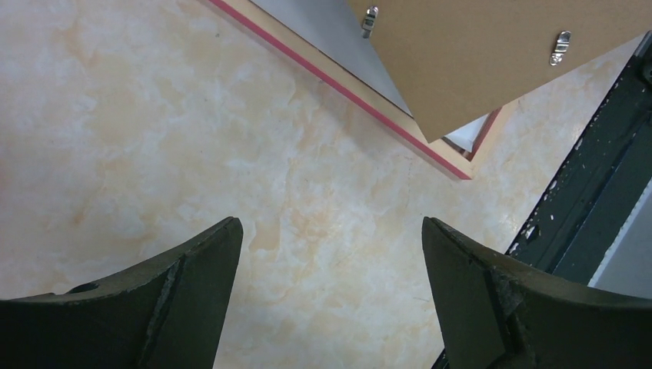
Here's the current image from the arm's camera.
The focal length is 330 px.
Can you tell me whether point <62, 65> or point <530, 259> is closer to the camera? point <62, 65>
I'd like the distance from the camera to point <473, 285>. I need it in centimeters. 9.7
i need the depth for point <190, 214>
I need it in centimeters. 31.7
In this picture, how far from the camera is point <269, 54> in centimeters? 32.9
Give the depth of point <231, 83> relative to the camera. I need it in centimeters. 32.2
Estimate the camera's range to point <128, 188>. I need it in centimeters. 30.5
